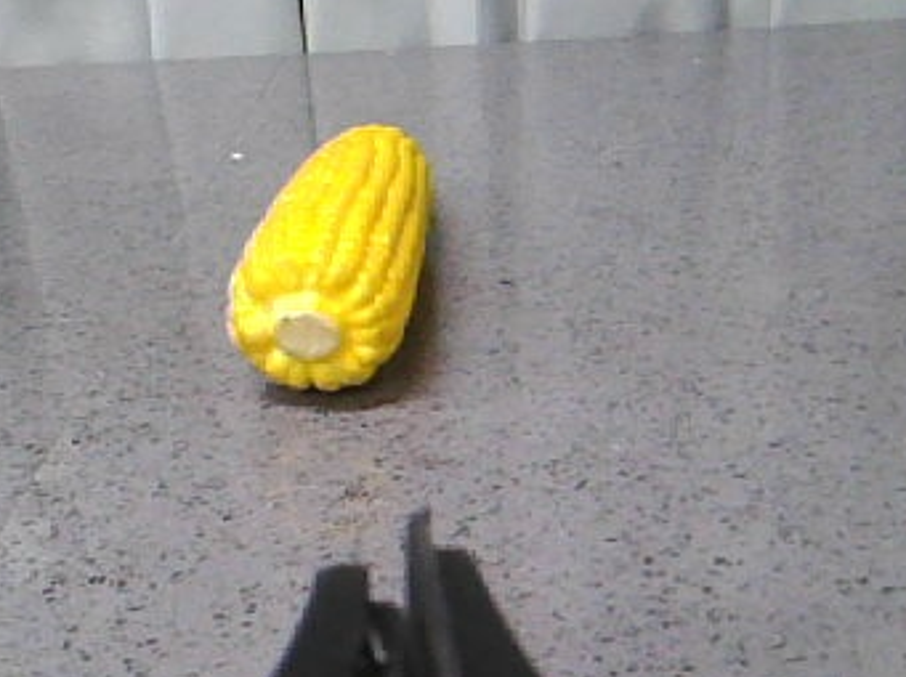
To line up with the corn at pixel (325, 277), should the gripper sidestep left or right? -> left
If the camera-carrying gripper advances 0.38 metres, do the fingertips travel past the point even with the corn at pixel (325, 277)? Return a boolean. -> true
